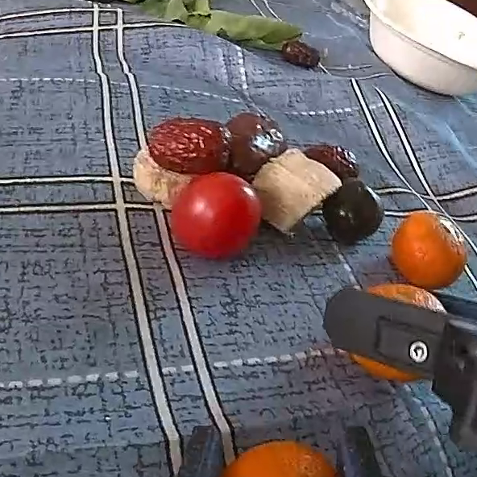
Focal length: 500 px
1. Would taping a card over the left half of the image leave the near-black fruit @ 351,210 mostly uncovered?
yes
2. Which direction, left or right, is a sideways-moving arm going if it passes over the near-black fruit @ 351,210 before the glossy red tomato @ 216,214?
left
